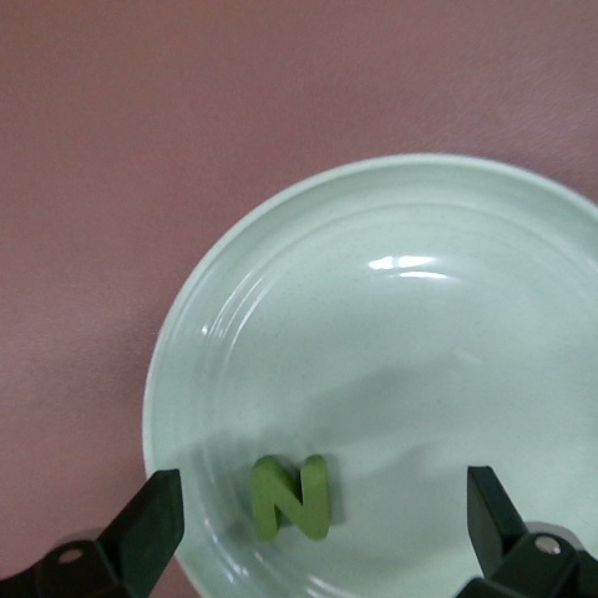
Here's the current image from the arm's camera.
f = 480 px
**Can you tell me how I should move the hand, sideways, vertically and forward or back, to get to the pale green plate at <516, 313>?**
Right 7.1 cm, then up 5.3 cm, then forward 2.4 cm.

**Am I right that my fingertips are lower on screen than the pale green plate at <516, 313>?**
Yes.

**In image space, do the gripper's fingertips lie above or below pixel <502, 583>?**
Above.

